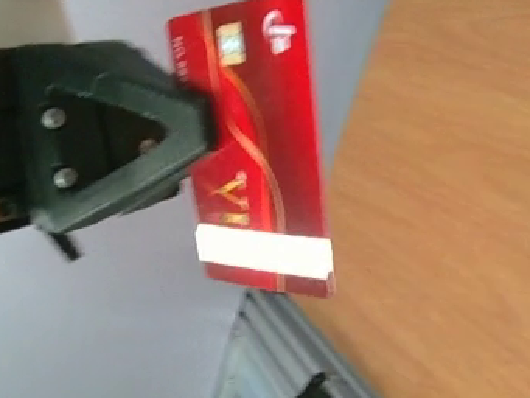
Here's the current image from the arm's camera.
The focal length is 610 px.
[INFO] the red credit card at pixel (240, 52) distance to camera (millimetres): 172
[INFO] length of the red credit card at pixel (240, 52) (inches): 3.3
